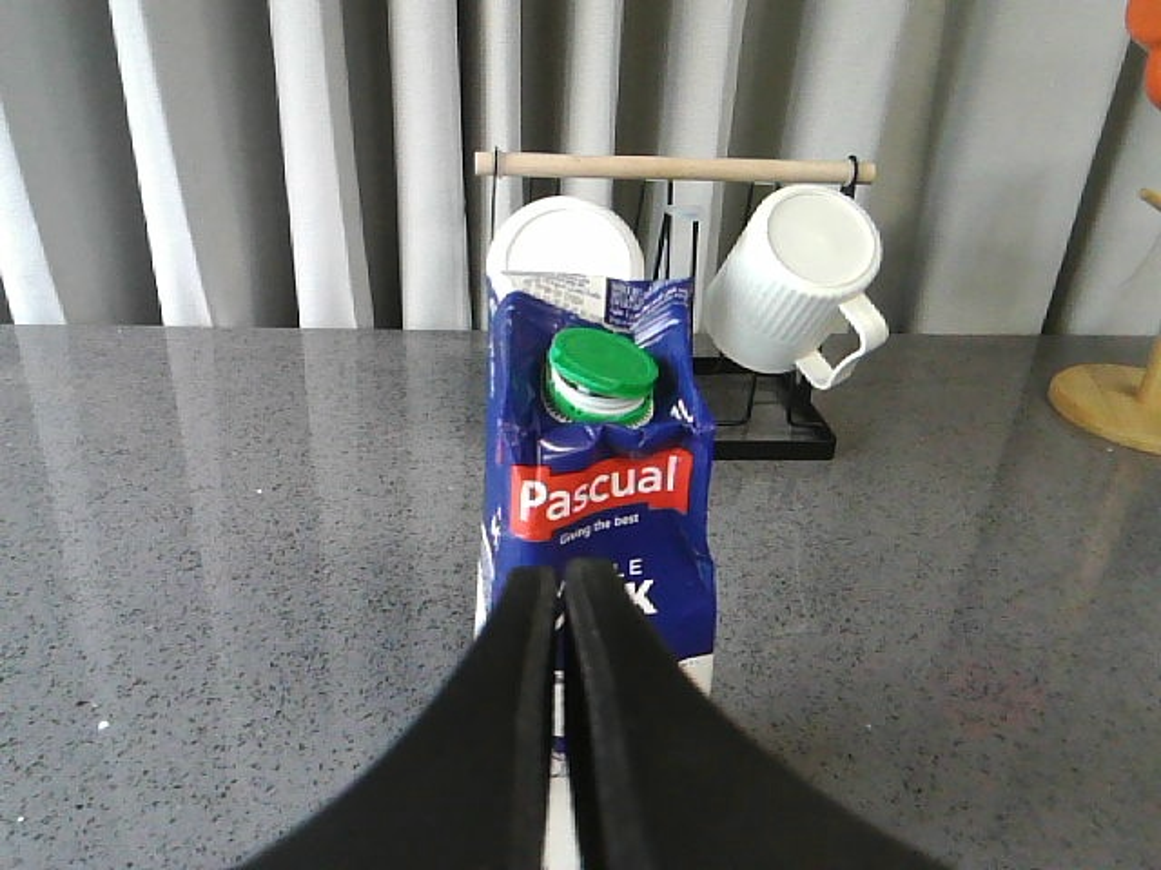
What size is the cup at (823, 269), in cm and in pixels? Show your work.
Physical span ≈ 11.4 cm
Edges: (760, 371), (861, 209)
Span in pixels = sqrt((861 - 760)^2 + (371 - 209)^2) = 191 px
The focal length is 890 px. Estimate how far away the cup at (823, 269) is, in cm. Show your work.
Distance = focal length * physical span / span in pixels = 890 * 11.4 / 191 = 53.1 cm
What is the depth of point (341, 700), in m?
0.376
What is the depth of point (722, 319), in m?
0.551
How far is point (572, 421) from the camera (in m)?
0.231
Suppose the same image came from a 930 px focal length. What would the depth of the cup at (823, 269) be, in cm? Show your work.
Distance = focal length * physical span / span in pixels = 930 * 11.4 / 191 = 55.5 cm
